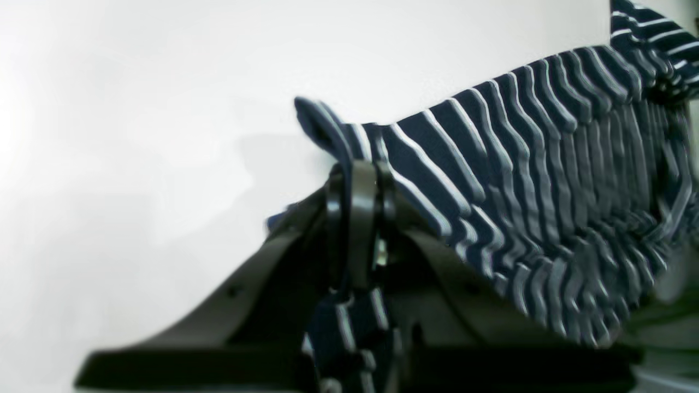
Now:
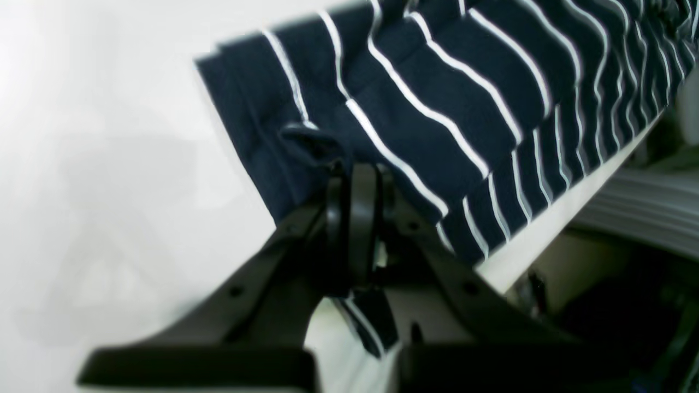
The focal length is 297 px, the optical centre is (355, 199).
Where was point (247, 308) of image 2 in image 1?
on the gripper
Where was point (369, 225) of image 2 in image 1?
on the gripper
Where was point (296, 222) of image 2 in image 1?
on the gripper
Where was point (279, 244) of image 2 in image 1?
on the gripper
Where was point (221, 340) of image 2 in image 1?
on the gripper
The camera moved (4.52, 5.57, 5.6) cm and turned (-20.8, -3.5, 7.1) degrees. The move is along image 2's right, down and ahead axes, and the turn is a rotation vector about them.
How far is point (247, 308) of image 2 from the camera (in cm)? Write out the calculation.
In image 1: it moves with the camera, so can't triangulate
Estimated depth ≈ 6.0 cm
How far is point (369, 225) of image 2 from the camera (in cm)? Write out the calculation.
In image 1: it moves with the camera, so can't triangulate
Estimated depth ≈ 9.6 cm
